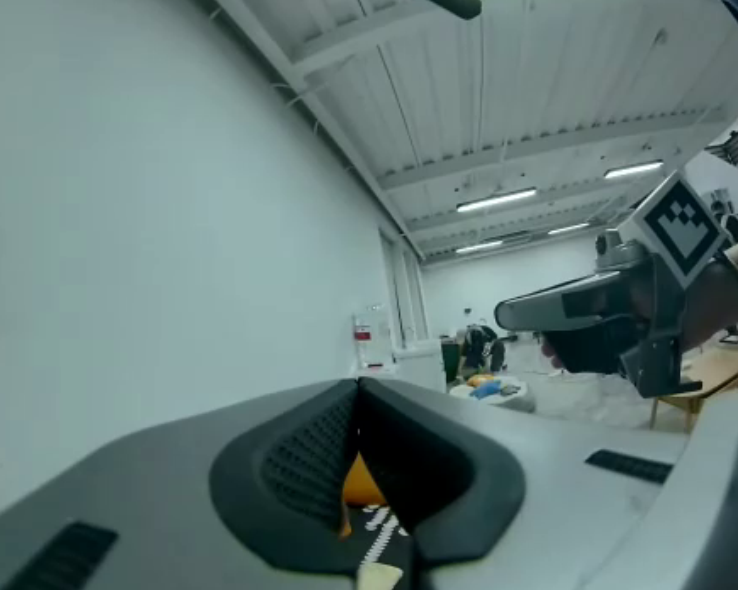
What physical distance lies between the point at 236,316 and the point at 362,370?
119.7 centimetres

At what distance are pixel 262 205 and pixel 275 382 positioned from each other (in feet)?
2.789

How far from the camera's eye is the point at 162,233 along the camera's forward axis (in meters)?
0.675

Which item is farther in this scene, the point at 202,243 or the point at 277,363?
the point at 277,363

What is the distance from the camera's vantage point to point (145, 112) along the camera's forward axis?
0.555m

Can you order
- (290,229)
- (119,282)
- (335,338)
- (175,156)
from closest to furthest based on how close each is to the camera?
(119,282), (175,156), (290,229), (335,338)

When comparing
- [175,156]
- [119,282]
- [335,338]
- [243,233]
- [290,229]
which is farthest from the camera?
[335,338]

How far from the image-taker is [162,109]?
24.05 inches

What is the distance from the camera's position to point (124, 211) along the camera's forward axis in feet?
1.801

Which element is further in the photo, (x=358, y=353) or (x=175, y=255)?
(x=358, y=353)

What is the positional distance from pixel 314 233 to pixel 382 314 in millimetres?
875

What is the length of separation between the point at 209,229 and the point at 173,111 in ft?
1.621

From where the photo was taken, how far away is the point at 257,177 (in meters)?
1.101

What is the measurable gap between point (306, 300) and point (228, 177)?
2.518 ft

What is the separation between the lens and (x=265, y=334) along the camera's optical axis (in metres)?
1.118

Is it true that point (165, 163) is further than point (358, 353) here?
No

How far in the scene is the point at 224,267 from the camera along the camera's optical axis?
926 millimetres

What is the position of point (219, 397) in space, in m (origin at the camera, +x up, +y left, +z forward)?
(-0.399, 0.547, 0.860)

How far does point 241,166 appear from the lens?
1006mm

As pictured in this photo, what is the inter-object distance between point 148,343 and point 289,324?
69.3 centimetres

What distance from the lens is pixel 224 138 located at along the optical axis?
35.58 inches

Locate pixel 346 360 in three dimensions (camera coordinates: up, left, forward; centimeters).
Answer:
(-46.4, 15.3, 181.0)

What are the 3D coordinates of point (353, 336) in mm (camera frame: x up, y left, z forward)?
(-317, 114, 1947)
